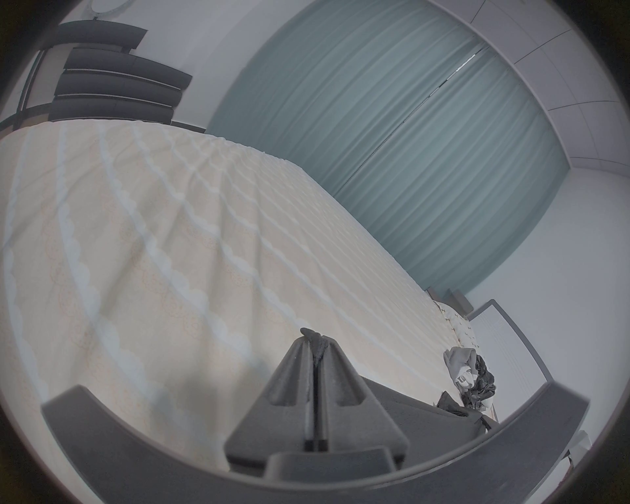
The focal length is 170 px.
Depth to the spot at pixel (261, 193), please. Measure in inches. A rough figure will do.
16 inches

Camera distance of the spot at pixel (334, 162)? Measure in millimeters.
1384 millimeters

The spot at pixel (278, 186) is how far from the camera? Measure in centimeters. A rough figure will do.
52 centimeters

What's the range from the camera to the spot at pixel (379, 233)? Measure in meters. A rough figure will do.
1.50 meters

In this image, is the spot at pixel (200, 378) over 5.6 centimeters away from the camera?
yes

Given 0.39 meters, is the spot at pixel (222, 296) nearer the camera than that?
yes

